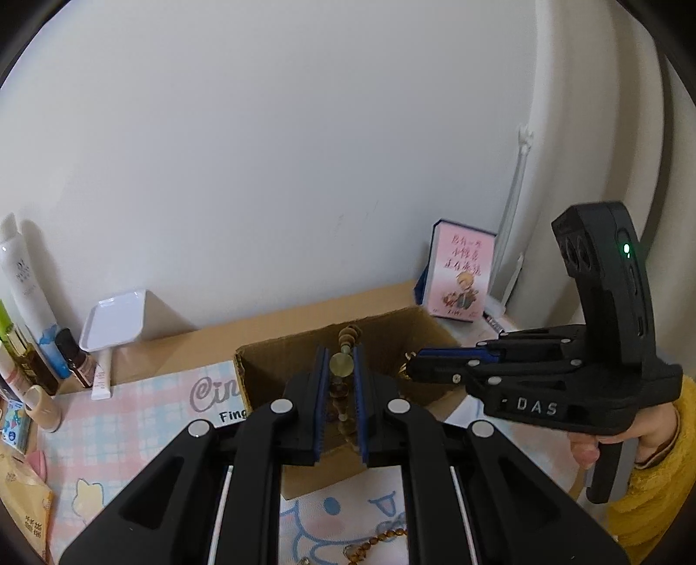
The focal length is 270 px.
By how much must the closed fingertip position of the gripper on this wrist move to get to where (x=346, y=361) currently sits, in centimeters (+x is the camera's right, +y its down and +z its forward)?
(0.1, -0.3, -1.1)

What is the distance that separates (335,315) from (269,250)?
5.66 inches

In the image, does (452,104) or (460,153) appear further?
(460,153)

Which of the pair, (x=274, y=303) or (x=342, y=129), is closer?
(x=342, y=129)

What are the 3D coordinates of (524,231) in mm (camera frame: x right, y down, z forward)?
(476, -159, 579)

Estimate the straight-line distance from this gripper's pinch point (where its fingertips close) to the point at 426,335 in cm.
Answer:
14.8

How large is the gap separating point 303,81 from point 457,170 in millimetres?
341

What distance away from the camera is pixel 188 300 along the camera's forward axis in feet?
1.09

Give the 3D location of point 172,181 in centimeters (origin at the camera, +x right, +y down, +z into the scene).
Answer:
(-19.8, -12.8, 24.4)

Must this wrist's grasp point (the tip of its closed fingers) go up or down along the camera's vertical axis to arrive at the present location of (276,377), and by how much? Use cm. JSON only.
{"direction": "down", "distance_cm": 3.7}

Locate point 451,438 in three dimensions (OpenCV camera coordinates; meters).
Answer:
(0.031, 0.042, 0.065)

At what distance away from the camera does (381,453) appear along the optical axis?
6.1 centimetres

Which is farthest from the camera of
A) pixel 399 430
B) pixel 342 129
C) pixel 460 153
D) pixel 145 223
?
pixel 460 153

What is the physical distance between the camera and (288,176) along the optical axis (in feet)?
1.04

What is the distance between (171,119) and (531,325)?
815mm

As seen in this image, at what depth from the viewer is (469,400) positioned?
11.76 inches

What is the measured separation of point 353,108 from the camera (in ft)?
0.99

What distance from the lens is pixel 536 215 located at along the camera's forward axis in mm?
525

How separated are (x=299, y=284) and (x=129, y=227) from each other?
10.58 inches

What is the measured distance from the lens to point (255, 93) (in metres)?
0.23

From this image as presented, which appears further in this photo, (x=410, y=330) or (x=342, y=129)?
(x=342, y=129)

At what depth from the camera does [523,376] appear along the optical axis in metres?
0.10

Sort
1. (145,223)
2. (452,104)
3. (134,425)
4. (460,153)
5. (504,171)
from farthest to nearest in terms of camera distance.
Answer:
(504,171) → (460,153) → (452,104) → (145,223) → (134,425)

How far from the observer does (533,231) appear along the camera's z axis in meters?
0.53

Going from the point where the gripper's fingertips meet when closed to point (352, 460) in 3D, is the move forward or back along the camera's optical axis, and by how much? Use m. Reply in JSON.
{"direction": "forward", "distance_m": 0.031}

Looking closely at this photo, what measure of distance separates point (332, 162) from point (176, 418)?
0.38 meters

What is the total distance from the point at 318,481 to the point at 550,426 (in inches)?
6.67
